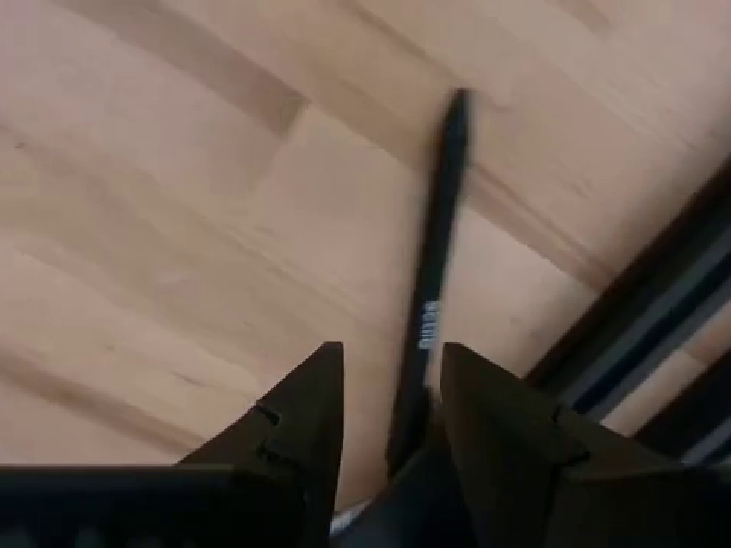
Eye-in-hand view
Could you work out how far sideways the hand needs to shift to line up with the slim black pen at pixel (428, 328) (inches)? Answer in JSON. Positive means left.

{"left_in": -0.6}

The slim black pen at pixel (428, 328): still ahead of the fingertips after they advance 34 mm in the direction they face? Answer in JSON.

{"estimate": true}

